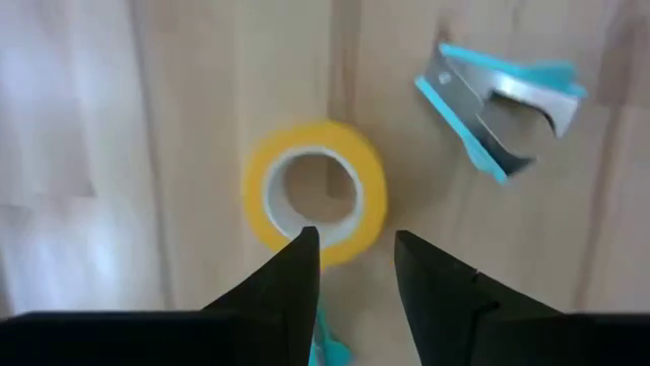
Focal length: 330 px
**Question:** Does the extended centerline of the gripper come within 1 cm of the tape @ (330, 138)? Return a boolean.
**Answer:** false

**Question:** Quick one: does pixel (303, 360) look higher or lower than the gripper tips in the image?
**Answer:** lower

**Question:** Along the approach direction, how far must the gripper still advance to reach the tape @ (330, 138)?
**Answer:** approx. 0.04 m

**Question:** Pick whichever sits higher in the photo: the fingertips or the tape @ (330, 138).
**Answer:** the tape @ (330, 138)

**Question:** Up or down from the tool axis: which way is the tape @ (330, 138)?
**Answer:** up

